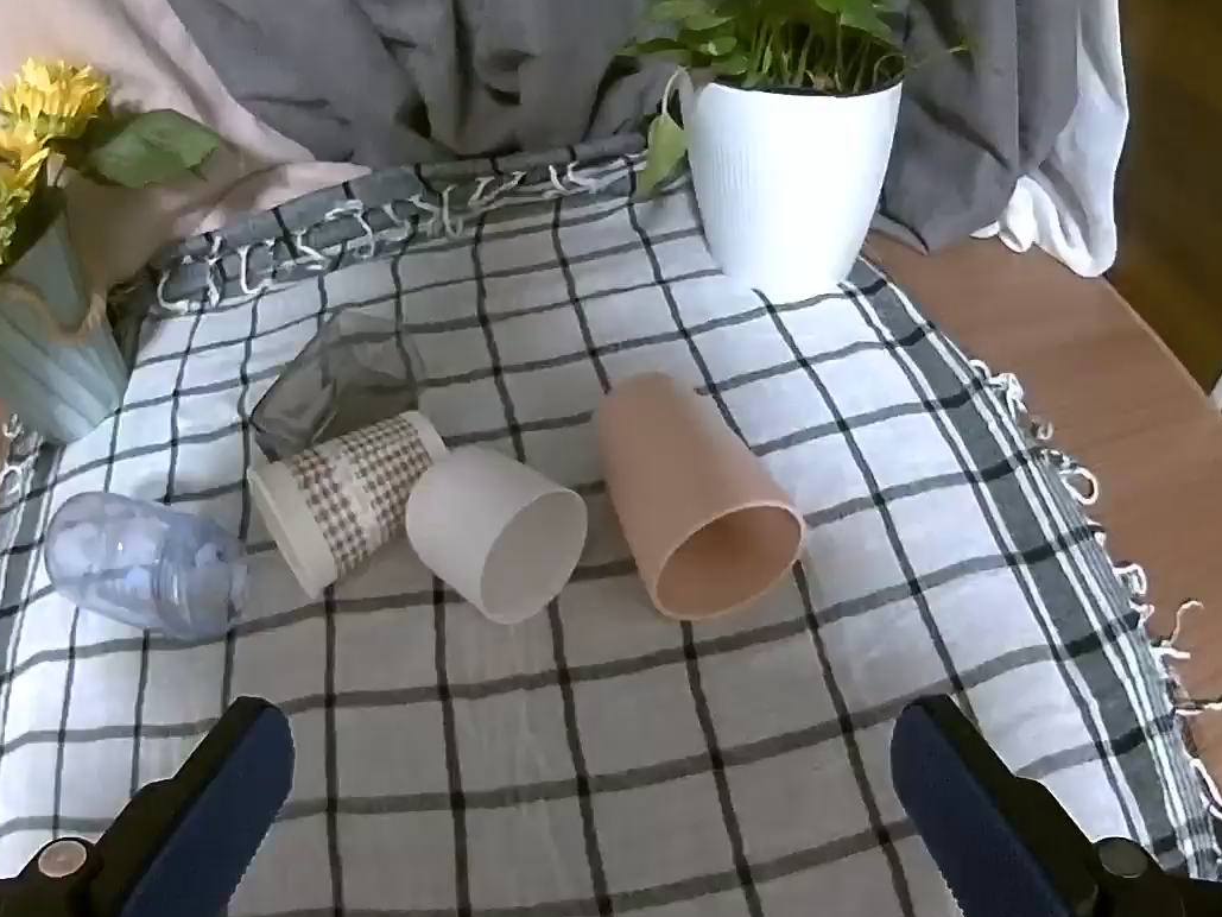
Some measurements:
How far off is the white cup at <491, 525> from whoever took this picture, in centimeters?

30.3 centimeters

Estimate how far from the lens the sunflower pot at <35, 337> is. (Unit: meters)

0.394 meters

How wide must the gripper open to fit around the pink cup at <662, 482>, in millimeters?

66 millimeters

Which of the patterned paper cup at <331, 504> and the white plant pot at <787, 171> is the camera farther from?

the white plant pot

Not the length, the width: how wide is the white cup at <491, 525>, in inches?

3.4 inches

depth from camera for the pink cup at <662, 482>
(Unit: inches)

12.3 inches

